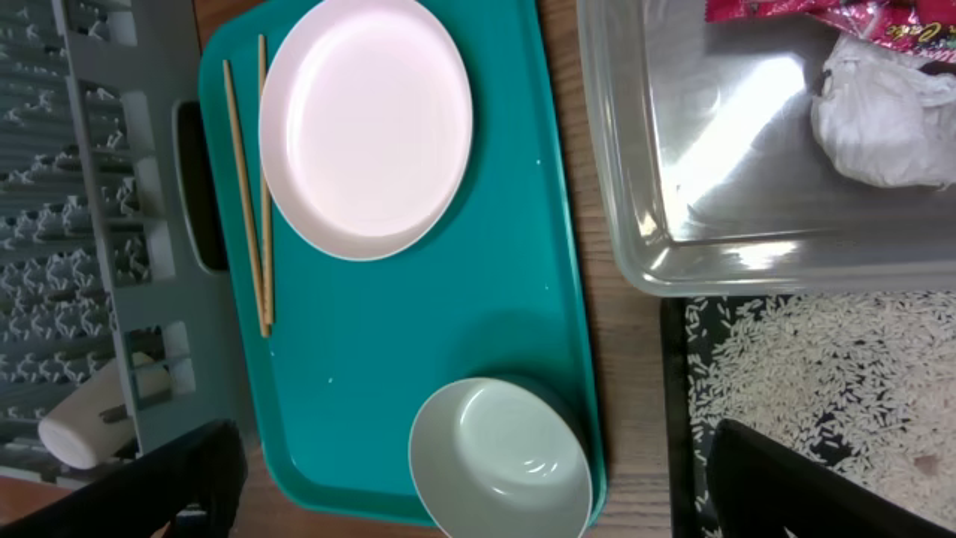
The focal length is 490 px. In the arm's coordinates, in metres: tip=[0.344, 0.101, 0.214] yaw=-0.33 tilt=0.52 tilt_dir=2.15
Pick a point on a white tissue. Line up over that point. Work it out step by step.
White tissue: at (885, 106)
Spot straight below the gripper: (624, 285)
Error right in the picture ≈ 0.109 m
Error up in the picture ≈ 0.090 m
Picture right, in the arm's axes = (cos(yaw), sin(yaw)) = (cos(-0.33), sin(-0.33)) = (0.946, -0.324)
Picture up, in the arm's axes = (-sin(yaw), cos(yaw)) = (0.324, 0.946)
Move = error right × picture right + error up × picture up = 0.109 × (0.946, -0.324) + 0.090 × (0.324, 0.946) = (0.132, 0.050) m
Target = tip + move = (0.344, 0.101) + (0.132, 0.050) = (0.476, 0.151) m
Length of the move = √(0.132² + 0.050²) = 0.141 m
Lined up before moving (within 0.02 m)? 0.141 ≥ 0.02, so no
